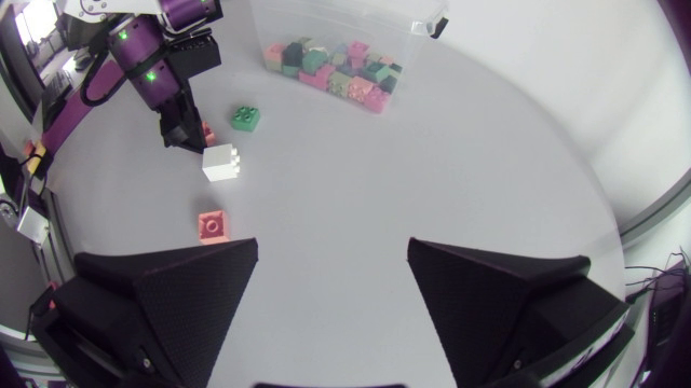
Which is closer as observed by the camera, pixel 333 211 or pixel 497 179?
pixel 333 211

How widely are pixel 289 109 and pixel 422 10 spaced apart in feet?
0.84

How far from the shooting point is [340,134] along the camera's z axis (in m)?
0.34

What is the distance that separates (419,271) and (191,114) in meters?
0.24

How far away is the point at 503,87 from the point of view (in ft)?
1.57

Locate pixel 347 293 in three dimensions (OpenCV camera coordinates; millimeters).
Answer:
(12, 118, 240)

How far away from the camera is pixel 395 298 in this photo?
0.787 ft

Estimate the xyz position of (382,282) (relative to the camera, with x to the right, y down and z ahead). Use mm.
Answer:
(51, 110, 248)

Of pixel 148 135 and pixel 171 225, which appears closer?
pixel 171 225

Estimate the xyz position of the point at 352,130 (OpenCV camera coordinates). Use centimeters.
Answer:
(2.4, -7.3, 34.9)

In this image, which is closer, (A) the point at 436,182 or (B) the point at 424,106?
(A) the point at 436,182

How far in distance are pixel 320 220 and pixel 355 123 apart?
0.524 ft

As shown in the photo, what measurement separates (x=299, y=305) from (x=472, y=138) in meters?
0.36

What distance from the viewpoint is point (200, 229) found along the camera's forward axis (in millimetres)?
239

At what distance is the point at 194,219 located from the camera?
0.26 m

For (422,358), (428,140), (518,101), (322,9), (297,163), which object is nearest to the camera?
(422,358)

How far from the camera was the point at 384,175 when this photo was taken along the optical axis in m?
0.32

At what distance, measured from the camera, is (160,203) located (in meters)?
0.27

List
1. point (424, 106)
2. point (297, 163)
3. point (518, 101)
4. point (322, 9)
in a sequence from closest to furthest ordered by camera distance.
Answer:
point (322, 9) → point (297, 163) → point (424, 106) → point (518, 101)

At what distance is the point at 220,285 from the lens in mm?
78

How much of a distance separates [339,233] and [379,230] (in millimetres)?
47

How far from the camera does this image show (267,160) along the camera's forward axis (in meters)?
0.31
